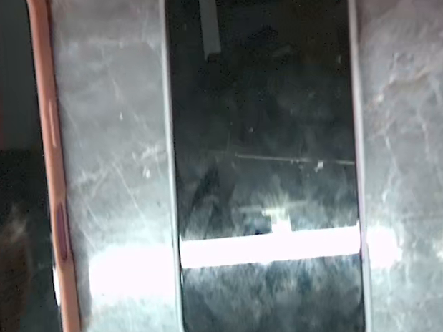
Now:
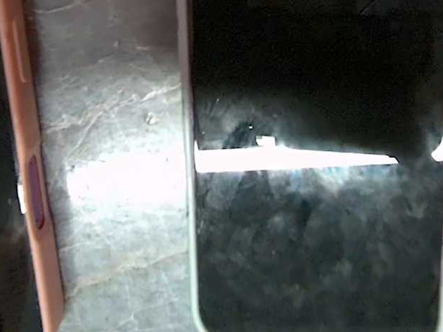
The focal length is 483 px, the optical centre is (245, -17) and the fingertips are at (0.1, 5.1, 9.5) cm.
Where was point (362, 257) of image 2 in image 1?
[303, 274]
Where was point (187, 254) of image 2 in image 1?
[174, 280]
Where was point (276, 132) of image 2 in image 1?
[234, 176]
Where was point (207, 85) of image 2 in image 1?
[184, 142]
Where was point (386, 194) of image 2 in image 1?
[317, 222]
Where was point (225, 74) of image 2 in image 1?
[197, 133]
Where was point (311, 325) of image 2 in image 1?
out of view
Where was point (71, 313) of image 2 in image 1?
out of view
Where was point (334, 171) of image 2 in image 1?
[278, 205]
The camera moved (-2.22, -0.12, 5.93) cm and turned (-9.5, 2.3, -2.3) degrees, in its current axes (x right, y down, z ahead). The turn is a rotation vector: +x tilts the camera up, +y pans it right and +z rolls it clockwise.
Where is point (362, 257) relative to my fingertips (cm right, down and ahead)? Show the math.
Same point in image 1: (303, 274)
Lens distortion: small
With the camera's turn undone = (303, 274) rotated by (9.5, -2.3, 2.3) degrees = (270, 175)
Parallax in x = 270 - 362 = -92 px
Pixels from centre = 270 - 245 = 25 px
Depth = (focal length × move right - pixels from centre × move ahead) / parallax = (483 × (-2.22) - 25 × 5.93) / (-92) = (-1072.26 - 148.25) / (-92) = -1220.51 / (-92) = 13.3 cm
Right of the camera ≈ 3.2 cm
Down from the camera ≈ 7.1 cm
Offset = (right, down, depth) - fingertips = (3.2, 7.1, 13.3) - (0.1, 5.1, 9.5) = (3.1, 2.0, 3.8) cm
Between the fingers? no
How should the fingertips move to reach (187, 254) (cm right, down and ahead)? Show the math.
Same point in image 1: (174, 280)
Lens distortion: small
With the camera's turn undone = (174, 280) rotated by (9.5, -2.3, 2.3) degrees = (151, 177)
Parallax in y = 177 - 254 = -77 px
Pixels from centre = 177 - (-17) = 194 px
Depth = (focal length × move down - pixels from centre × move ahead) / parallax = (483 × (-0.12) - 194 × 5.93) / (-77) = (-57.96 - 1150.42) / (-77) = -1208.38 / (-77) = 15.7 cm
Right of the camera ≈ -1.9 cm
Down from the camera ≈ 8.2 cm
Offset = (right, down, depth) - fingertips = (-1.9, 8.2, 15.7) - (0.1, 5.1, 9.5) = (-2.0, 3.1, 6.2) cm
Between the fingers? no
